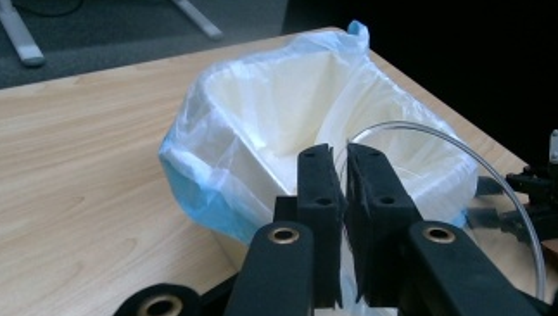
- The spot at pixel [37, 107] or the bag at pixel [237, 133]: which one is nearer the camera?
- the bag at pixel [237, 133]
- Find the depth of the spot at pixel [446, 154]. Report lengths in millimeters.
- 277mm
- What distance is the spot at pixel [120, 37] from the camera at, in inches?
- 66.0in
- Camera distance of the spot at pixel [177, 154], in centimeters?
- 23.5cm
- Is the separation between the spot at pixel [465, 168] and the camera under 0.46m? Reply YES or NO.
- YES
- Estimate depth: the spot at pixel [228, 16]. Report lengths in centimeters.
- 205.6cm
